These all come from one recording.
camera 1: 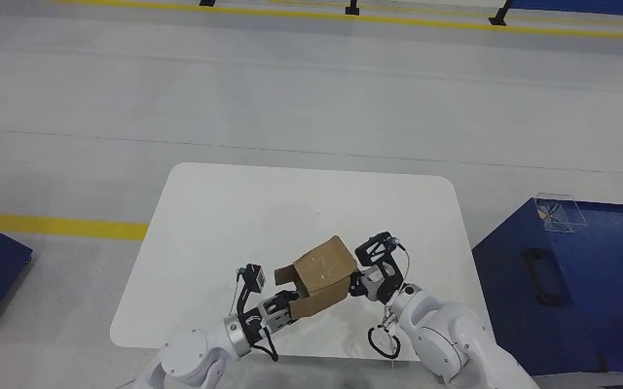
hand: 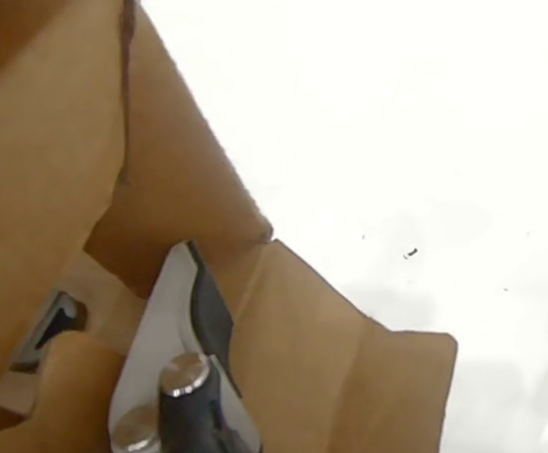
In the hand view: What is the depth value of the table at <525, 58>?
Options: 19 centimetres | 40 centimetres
40 centimetres

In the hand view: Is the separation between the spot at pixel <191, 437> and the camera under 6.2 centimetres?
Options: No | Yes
No

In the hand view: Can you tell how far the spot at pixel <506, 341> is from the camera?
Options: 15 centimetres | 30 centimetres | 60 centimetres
30 centimetres

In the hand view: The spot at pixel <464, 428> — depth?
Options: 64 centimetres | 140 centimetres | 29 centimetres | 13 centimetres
29 centimetres

